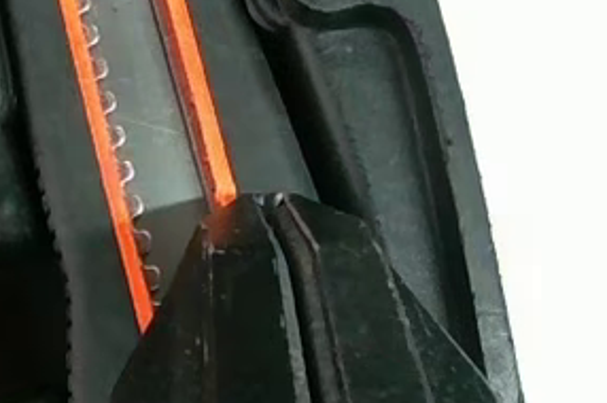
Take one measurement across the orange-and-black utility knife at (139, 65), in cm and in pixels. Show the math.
Actual size: about 3.0 cm
Edge pixels: (21, 85), (258, 46)
Apparent size = sqrt((258 - 21)^2 + (85 - 46)^2) = 240 px
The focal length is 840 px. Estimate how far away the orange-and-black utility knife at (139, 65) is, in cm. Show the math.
Depth = focal length * actual size / apparent size = 840 * 3.0 / 240 = 10.5 cm
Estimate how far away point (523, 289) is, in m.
0.117
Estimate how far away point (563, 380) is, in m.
0.115
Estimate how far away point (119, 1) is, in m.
0.109
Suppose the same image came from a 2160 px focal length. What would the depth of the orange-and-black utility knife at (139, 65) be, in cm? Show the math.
Depth = focal length * actual size / apparent size = 2160 * 3.0 / 240 = 27.0 cm
